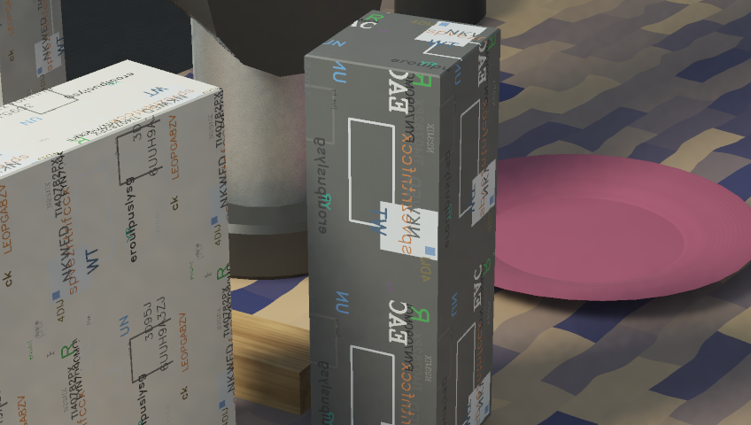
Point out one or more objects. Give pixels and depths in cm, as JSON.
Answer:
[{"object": "plate", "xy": [613, 228], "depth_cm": 116.2}]

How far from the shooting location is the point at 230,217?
1104mm

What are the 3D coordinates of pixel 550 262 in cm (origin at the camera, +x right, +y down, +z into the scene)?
(10.3, 2.9, 111.9)

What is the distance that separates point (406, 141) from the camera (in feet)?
2.76

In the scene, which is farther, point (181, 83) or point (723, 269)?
point (723, 269)

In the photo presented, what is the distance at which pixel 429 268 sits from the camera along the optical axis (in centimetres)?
86.3

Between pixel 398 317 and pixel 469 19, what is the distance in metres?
0.67

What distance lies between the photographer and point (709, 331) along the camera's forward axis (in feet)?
3.44

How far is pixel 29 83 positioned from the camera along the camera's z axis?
116.9 centimetres

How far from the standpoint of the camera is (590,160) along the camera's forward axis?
1233 millimetres

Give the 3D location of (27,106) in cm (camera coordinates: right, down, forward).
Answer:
(-15.1, -4.6, 82.7)

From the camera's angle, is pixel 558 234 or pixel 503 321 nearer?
pixel 503 321

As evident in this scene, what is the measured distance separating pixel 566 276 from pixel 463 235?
0.757ft

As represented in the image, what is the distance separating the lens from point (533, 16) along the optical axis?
5.068 ft

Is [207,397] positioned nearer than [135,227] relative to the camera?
No

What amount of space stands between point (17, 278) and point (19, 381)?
0.05 meters

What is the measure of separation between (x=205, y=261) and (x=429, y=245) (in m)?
0.10

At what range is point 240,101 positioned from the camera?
1.09m
